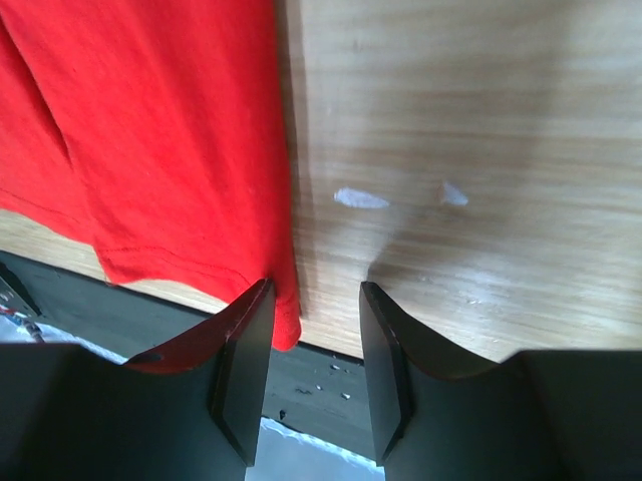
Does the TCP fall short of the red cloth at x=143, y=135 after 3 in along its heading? No
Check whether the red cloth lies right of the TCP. No
